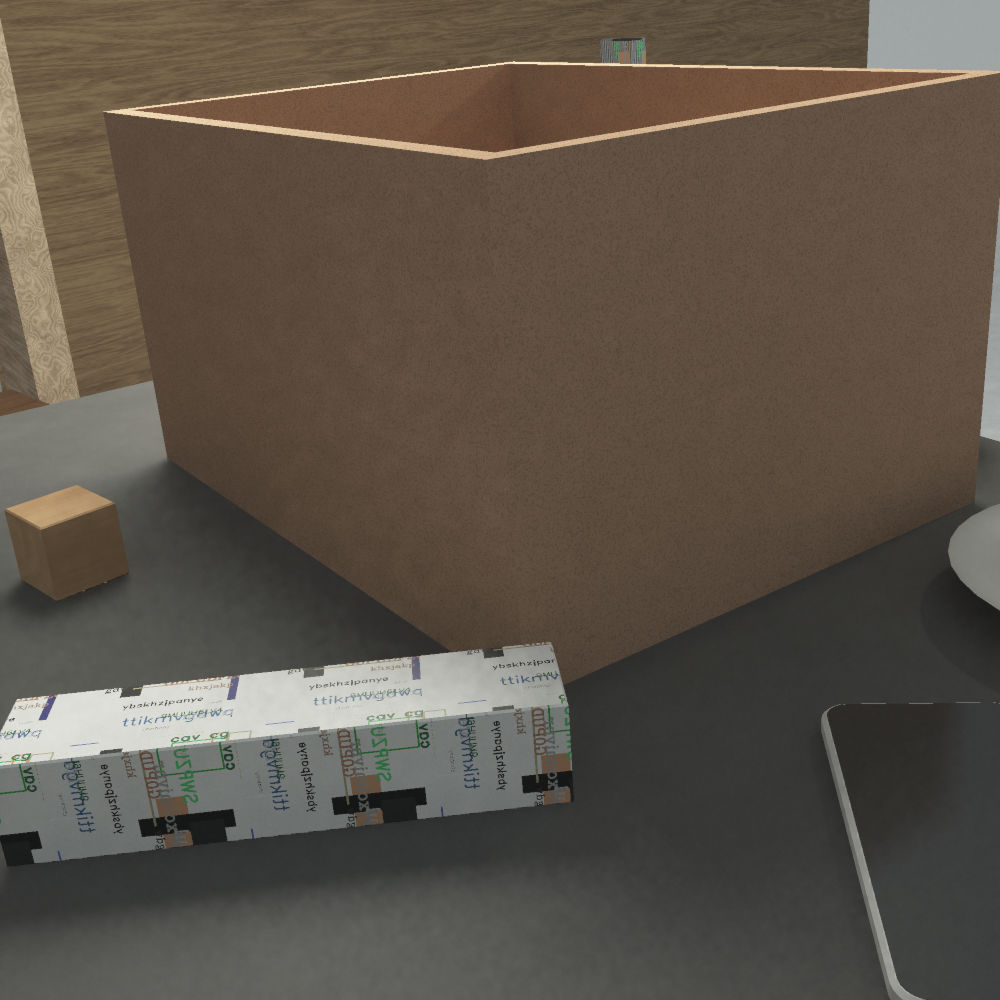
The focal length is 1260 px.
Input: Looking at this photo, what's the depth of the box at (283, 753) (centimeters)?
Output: Approximately 43.7 cm
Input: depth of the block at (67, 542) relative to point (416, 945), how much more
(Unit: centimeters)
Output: Approximately 24.1 cm
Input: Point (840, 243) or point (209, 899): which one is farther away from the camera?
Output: Point (840, 243)
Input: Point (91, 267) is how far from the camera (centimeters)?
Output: Approximately 308.7 cm
